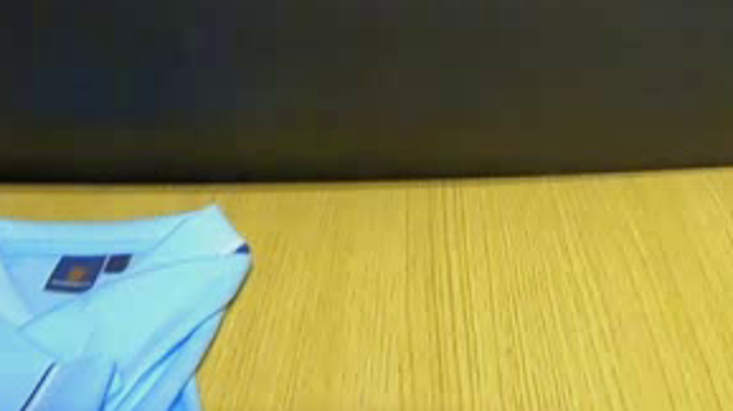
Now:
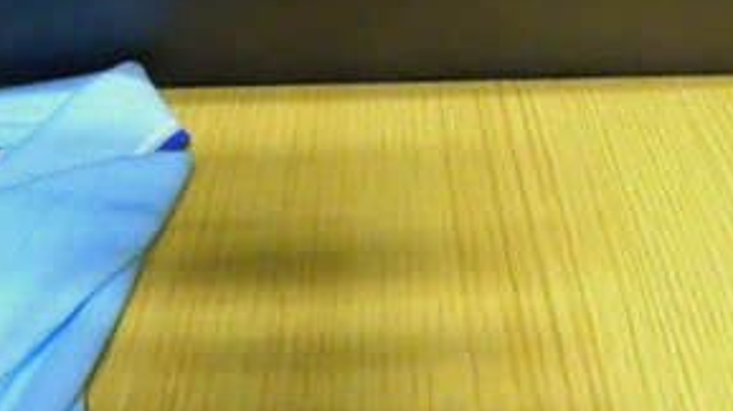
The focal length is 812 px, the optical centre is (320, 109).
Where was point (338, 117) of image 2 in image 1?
[347, 197]
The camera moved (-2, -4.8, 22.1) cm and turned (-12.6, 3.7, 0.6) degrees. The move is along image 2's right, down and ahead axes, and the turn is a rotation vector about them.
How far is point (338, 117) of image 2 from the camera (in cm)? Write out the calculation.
In image 1: (347, 197)
Lens distortion: too large to triangulate
Depth ≈ 24.5 cm
